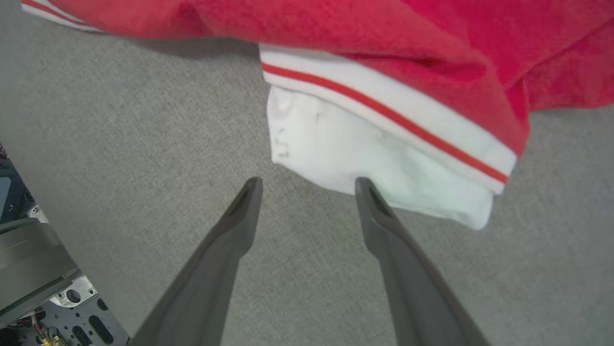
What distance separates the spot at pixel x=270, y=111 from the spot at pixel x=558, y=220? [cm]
18.6 centimetres
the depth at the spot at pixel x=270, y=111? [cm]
11.4 centimetres
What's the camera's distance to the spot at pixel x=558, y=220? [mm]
138 millimetres
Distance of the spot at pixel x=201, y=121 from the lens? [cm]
13.4 centimetres
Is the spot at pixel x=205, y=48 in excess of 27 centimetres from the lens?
no
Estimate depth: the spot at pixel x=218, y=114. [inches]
5.2 inches
